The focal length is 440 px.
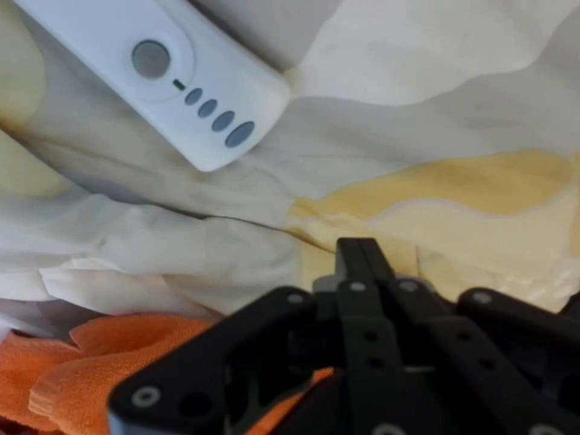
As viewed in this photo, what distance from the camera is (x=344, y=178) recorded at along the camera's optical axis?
24.0 centimetres

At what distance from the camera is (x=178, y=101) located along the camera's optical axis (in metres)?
0.188

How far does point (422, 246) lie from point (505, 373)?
0.198 metres

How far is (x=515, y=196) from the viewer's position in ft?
0.826

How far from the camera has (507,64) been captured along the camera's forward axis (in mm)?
208

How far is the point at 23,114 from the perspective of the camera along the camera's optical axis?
0.632 ft

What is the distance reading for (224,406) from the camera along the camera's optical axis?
0.086 meters

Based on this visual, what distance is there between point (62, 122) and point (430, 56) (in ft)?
0.556

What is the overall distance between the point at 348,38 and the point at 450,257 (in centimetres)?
16.1

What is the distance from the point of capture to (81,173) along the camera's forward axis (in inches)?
8.63

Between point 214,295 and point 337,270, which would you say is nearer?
point 337,270

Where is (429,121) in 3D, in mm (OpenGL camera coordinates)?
(69, 48, -223)

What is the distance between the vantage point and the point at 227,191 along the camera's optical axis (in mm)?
241

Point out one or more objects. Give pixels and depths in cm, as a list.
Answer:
- round grey button [150,59]: 17.5 cm

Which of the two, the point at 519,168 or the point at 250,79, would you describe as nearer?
the point at 250,79

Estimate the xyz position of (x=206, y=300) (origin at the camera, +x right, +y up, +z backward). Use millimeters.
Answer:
(-53, -53, -278)

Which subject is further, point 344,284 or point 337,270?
point 337,270

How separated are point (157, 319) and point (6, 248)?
3.89 inches
